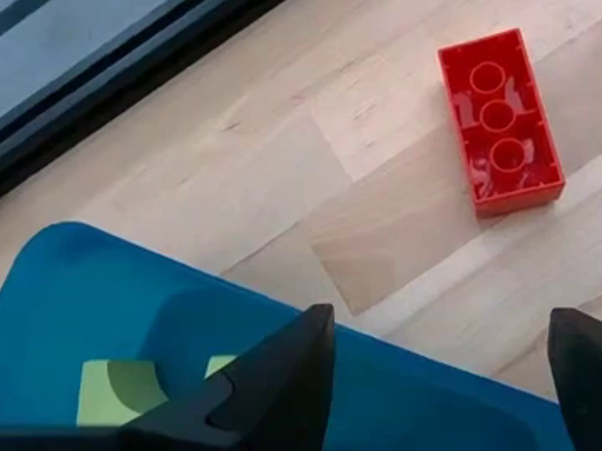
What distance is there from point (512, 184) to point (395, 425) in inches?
3.86

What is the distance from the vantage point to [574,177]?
0.196 meters

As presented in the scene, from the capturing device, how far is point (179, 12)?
0.849 feet

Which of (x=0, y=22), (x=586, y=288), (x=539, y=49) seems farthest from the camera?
(x=0, y=22)

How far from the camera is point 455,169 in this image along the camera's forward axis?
0.698 feet

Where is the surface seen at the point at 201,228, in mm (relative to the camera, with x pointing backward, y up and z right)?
(-244, -1, -42)

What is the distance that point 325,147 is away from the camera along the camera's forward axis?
0.770ft

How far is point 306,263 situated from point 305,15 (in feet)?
0.384

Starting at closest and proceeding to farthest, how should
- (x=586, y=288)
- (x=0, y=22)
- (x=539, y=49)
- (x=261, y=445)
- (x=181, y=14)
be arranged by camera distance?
(x=261, y=445) < (x=586, y=288) < (x=539, y=49) < (x=181, y=14) < (x=0, y=22)

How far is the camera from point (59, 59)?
4.984ft

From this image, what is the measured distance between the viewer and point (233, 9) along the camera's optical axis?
0.839 feet

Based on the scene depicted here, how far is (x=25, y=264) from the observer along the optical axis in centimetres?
18.3

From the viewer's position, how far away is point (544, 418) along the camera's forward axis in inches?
7.00

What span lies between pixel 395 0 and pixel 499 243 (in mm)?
121

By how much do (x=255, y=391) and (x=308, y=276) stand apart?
152mm

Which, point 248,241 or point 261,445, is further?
point 248,241

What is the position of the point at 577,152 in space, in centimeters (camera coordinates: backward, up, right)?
(-19.8, 2.9, 10.8)

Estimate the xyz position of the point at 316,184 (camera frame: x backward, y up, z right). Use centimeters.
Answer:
(-23.2, 1.7, 0.8)

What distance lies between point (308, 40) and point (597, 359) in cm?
20.7

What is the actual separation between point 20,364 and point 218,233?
0.285 ft

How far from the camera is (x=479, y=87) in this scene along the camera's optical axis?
7.95 inches

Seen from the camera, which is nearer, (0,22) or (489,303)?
(489,303)

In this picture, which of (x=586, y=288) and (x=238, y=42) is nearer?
(x=586, y=288)
